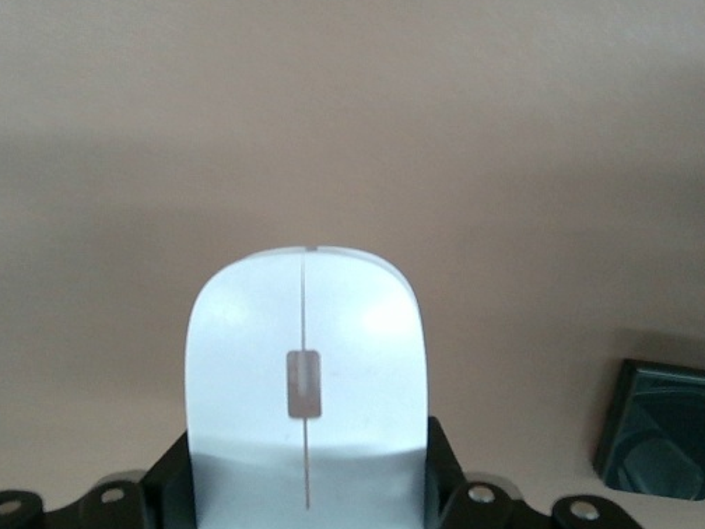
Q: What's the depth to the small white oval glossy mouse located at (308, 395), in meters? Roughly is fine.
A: 0.12 m
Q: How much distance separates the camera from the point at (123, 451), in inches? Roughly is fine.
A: 14 in
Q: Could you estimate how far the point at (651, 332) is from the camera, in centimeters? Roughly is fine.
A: 33 cm
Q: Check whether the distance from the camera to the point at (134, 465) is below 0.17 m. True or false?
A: false
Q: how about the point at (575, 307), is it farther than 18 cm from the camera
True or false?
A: true
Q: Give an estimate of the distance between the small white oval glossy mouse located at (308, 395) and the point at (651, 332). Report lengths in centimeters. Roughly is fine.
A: 28 cm
